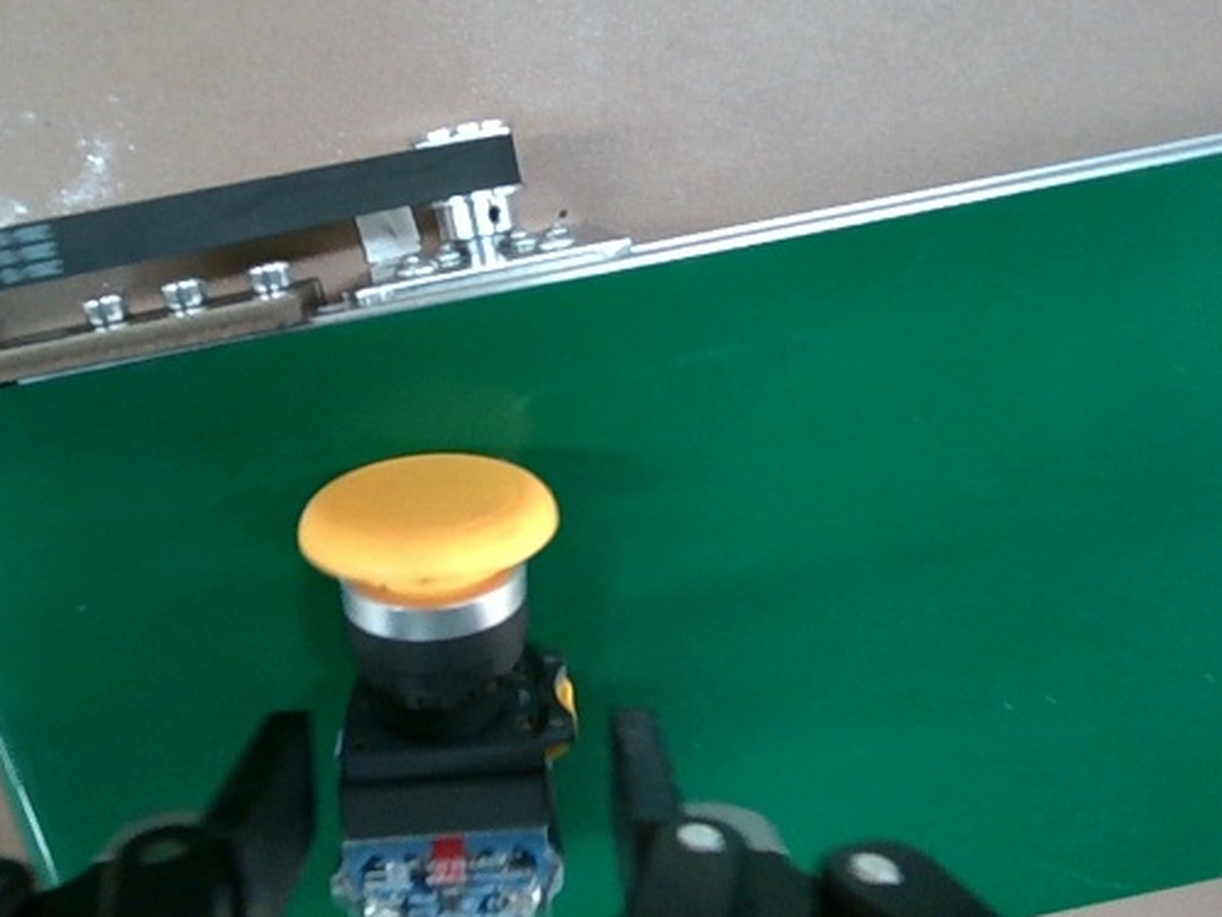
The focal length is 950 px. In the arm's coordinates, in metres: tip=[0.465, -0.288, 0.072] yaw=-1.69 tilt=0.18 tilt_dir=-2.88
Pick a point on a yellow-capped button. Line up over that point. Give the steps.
Yellow-capped button: at (436, 722)
Where the gripper would land: (461, 760)
Error right in the image ≈ -0.003 m
Error up in the image ≈ 0.019 m
Image right, in the arm's axes = (cos(yaw), sin(yaw)) = (cos(-1.69), sin(-1.69)) = (-0.119, -0.993)
Image up, in the arm's axes = (-sin(yaw), cos(yaw)) = (0.993, -0.119)
Move = error right * image right + error up * image up = -0.003 * (-0.119, -0.993) + 0.019 * (0.993, -0.119) = (0.019, 0.001) m
Goal = tip + move = (0.465, -0.288) + (0.019, 0.001) = (0.484, -0.287) m
Length of the move = sqrt(0.019^2 + 0.001^2) = 0.019 m
Lined up to begin with (within 0.02 m)? 0.019 < 0.02, so yes
